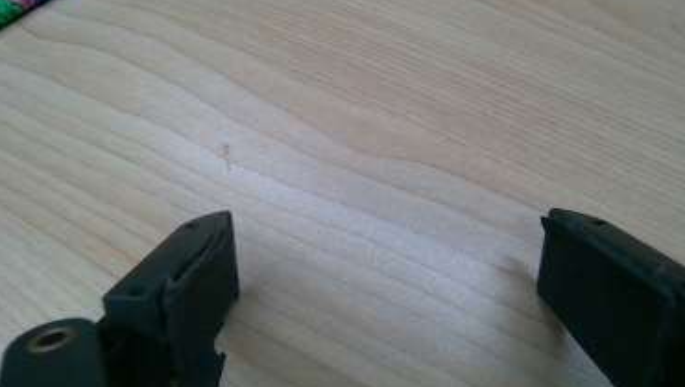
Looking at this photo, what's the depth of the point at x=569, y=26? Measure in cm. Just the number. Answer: 15.2
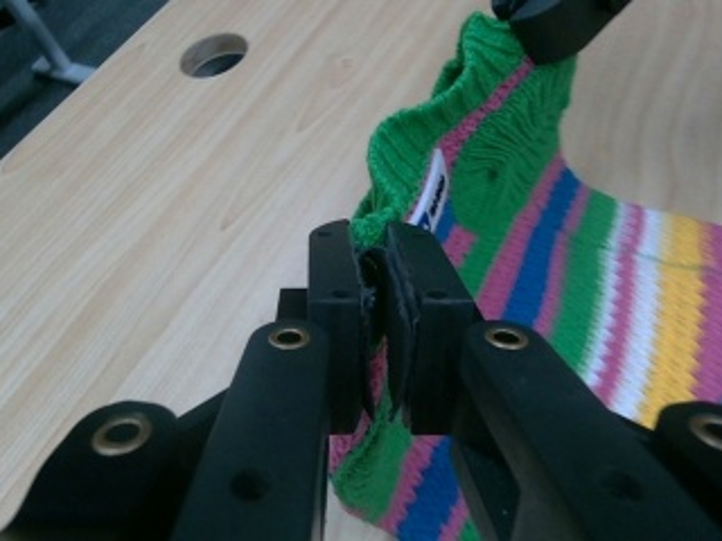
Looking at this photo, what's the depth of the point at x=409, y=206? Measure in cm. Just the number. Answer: 12.5
